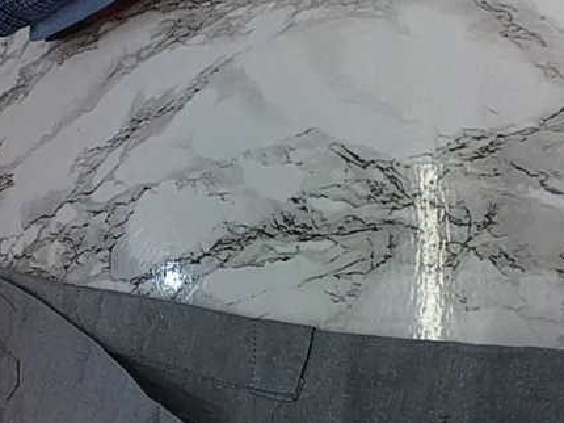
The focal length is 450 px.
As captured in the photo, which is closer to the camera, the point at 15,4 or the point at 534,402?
the point at 534,402

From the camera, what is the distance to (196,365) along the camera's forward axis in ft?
0.64

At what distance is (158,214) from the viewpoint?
9.27 inches

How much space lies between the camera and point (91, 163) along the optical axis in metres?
0.27

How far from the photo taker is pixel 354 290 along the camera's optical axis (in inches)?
7.13

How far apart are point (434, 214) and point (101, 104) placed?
22.6 cm

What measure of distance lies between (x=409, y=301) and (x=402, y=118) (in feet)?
0.26

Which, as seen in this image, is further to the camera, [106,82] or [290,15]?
[106,82]

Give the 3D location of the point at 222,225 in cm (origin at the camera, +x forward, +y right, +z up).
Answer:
(21.6, -2.9, -0.7)

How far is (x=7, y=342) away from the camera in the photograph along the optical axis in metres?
0.26

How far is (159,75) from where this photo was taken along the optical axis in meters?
0.27

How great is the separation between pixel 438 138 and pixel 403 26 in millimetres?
64

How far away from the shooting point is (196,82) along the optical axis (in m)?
0.25

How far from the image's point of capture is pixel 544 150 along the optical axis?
16.2 centimetres

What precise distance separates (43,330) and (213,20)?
21.6 cm

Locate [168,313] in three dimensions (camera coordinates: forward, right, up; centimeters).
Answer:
(21.1, -5.6, -4.9)

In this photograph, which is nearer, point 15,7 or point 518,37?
point 518,37
